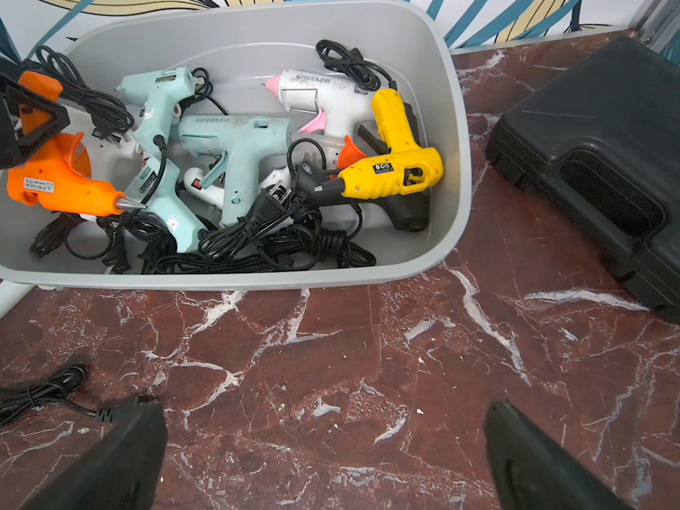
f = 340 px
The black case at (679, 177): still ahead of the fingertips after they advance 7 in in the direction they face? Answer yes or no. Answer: yes
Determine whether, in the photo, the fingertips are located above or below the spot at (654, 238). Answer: below
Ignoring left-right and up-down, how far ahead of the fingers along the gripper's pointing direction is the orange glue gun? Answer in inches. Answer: about 8.9 in
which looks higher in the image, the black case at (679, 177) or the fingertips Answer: the black case at (679, 177)
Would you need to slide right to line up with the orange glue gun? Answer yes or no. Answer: no
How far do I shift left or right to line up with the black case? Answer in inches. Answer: right by 12.2 in
